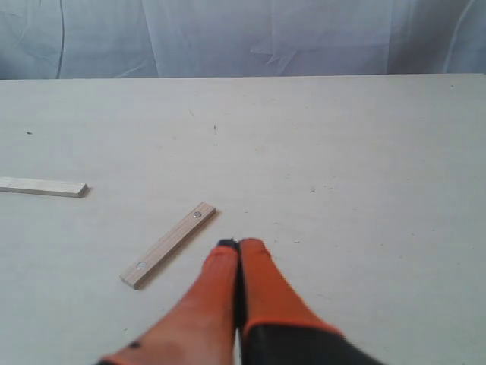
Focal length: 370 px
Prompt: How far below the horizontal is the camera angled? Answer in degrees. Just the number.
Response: 37

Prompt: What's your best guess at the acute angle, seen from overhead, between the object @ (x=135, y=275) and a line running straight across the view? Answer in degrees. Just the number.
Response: 56

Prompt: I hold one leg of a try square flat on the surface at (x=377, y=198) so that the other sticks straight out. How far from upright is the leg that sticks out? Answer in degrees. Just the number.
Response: 0

